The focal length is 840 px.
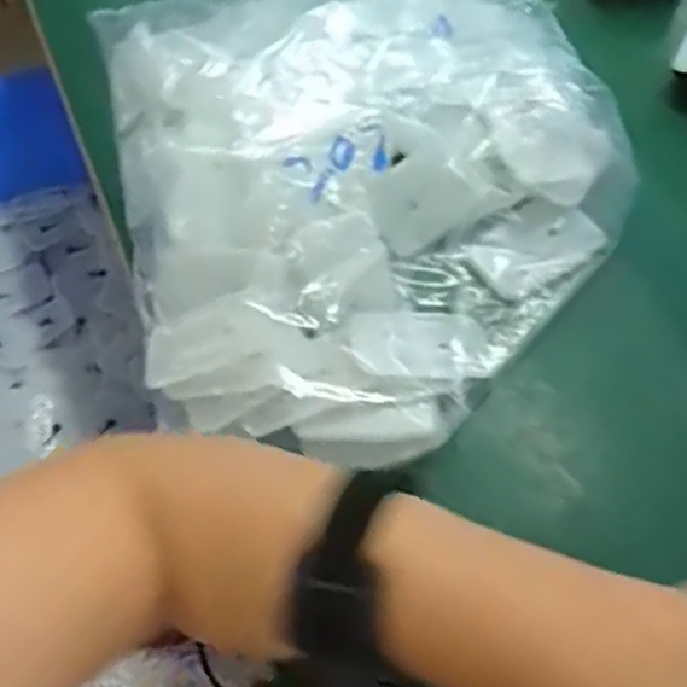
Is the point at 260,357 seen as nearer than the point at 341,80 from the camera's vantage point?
Yes

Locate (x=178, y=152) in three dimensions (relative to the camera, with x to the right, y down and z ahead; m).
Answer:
(-0.088, -0.101, 0.437)

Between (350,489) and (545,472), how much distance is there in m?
0.146

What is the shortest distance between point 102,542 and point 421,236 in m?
0.236

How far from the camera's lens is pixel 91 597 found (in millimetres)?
289

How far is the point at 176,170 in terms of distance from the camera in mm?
440

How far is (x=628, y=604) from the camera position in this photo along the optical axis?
0.267 meters

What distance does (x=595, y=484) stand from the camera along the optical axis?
1.331 feet

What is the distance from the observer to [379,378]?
1.317ft

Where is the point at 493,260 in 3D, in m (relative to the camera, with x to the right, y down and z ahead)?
(0.077, -0.043, 0.433)

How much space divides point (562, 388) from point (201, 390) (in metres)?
0.179

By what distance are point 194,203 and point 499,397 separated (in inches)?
7.28

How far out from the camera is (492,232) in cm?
45.3

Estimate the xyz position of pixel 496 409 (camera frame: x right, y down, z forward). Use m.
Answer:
(0.075, 0.032, 0.418)

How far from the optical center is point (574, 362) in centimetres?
42.7

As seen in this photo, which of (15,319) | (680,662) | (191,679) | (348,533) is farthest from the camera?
(15,319)

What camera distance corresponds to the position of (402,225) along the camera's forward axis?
0.446 meters

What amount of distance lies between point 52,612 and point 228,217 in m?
0.210

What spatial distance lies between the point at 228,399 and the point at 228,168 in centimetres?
11.8

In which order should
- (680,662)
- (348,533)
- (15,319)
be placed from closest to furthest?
(680,662)
(348,533)
(15,319)

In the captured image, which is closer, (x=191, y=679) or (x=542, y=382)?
(x=542, y=382)

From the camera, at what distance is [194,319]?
0.420 metres
